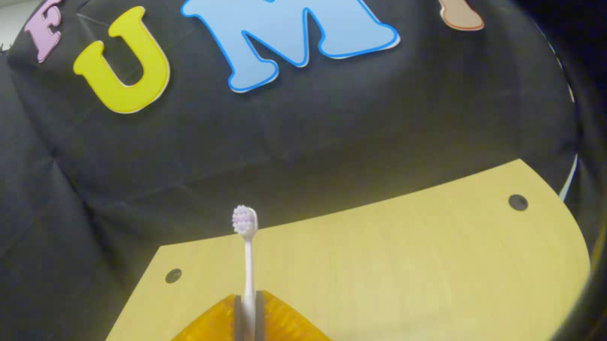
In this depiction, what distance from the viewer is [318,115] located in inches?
17.93

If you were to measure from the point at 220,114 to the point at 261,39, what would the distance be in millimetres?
194

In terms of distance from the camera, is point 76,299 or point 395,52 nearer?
point 395,52

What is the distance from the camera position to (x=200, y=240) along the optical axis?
2.226 ft

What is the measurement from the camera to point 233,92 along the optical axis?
17.69 inches

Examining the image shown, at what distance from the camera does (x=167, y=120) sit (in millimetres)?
490

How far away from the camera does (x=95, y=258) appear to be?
26.20 inches

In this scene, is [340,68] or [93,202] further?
[93,202]

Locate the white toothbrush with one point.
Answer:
(247, 260)

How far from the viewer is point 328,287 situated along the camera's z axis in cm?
38.0

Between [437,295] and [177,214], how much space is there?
0.68 m

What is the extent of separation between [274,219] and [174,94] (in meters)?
0.41

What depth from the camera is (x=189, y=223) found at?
658 millimetres

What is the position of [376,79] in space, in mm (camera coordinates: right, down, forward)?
(137, -184, 403)

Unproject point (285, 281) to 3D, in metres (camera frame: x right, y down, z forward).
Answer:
(-0.027, 0.233, 0.424)

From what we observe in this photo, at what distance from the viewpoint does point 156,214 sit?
25.70 inches

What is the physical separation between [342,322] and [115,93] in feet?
2.35

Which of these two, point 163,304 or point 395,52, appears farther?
point 163,304
